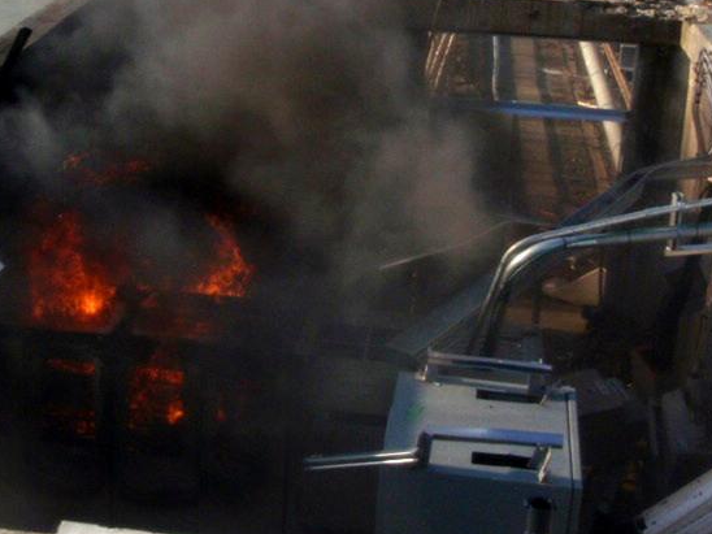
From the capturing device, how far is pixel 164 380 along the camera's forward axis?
7240 millimetres

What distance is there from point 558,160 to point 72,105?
283 inches

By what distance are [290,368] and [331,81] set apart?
5832 millimetres

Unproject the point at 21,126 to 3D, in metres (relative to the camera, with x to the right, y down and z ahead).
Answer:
(-2.58, -1.08, 8.60)

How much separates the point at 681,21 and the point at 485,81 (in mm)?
8100

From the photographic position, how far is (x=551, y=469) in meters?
4.94

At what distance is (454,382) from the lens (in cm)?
572

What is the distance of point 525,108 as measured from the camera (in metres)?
10.7

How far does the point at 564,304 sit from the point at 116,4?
523 centimetres

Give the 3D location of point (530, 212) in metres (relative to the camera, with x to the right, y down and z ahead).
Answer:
(1.93, -0.62, 12.86)

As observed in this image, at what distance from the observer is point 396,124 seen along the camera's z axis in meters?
12.7

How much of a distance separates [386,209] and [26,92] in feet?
15.1

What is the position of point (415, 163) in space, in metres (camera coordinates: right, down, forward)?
(0.65, -1.16, 12.72)

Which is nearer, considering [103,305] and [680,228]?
[680,228]

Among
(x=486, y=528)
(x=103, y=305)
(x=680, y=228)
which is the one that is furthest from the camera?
(x=103, y=305)

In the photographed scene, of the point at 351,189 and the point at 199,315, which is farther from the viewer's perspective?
the point at 351,189

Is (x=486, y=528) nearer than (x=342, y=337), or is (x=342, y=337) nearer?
(x=486, y=528)

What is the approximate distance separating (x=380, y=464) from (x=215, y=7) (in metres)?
7.93

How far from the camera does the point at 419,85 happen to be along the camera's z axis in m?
13.2

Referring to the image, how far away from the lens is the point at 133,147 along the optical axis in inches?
407

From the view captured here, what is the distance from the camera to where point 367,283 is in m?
10.4

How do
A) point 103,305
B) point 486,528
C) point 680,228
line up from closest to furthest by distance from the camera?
1. point 486,528
2. point 680,228
3. point 103,305

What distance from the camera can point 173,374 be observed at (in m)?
7.20
